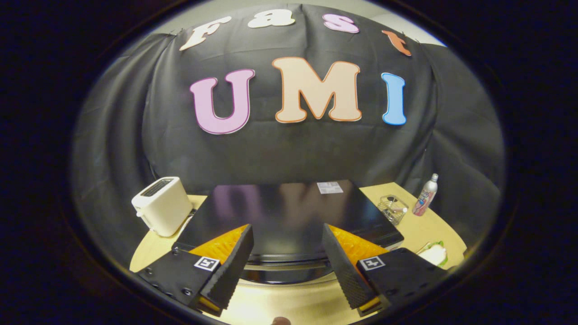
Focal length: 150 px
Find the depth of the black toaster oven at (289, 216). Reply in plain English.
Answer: From the viewpoint of this photo, the black toaster oven at (289, 216) is 22.3 centimetres away.
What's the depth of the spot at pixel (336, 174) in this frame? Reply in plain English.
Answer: From the viewpoint of this photo, the spot at pixel (336, 174) is 65.0 centimetres away.
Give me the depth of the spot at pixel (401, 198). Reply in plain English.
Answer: Relative to the camera, the spot at pixel (401, 198) sits at a depth of 52.5 centimetres.
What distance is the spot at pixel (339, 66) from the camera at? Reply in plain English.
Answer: The spot at pixel (339, 66) sits 44.1 centimetres from the camera.
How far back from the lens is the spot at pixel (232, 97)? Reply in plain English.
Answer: Looking through the camera, the spot at pixel (232, 97) is about 47.2 centimetres away.
